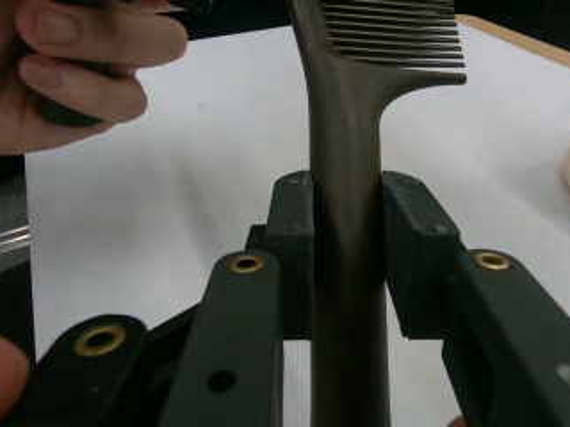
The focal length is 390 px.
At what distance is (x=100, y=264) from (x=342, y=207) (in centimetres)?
17.2

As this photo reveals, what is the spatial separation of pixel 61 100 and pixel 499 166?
0.260m

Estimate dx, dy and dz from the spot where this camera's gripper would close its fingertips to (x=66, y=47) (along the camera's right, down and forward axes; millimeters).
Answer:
(-97, -67, 35)

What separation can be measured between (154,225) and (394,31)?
18.0 cm

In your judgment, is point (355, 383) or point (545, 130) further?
point (545, 130)

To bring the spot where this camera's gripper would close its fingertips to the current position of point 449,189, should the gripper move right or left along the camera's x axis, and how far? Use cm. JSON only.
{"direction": "right", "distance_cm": 8.9}

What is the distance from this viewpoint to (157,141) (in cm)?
29.8

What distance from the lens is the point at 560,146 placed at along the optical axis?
10.84 inches

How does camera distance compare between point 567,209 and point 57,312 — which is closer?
point 57,312

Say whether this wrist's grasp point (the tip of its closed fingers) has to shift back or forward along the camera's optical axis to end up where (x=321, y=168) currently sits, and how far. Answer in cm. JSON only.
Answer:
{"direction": "back", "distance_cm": 2.3}

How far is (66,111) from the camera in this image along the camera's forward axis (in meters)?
0.171

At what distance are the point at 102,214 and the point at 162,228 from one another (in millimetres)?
42

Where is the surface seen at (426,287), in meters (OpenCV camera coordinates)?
(0.027, 0.014, 0.071)

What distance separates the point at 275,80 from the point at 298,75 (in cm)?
2.5

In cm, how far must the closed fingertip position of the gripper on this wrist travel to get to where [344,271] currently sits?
2.8

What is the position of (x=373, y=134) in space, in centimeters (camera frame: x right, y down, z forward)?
(2.0, -1.8, 8.8)

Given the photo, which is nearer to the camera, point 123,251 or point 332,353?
point 332,353

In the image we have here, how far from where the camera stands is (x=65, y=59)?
0.155 meters

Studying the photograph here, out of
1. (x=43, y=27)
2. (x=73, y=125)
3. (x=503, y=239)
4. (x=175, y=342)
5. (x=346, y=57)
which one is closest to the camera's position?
(x=175, y=342)

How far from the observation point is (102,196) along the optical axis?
0.835 feet

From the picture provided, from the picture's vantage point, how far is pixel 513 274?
2.44 inches

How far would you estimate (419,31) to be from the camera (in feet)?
0.313

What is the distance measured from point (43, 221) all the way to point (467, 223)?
25.1 cm

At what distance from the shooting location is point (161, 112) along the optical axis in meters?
0.329

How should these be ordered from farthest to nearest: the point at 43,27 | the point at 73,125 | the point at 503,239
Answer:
the point at 503,239
the point at 73,125
the point at 43,27

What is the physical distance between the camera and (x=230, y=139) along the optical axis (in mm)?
296

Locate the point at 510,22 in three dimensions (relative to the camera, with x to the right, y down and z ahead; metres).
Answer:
(0.730, -0.621, 1.187)
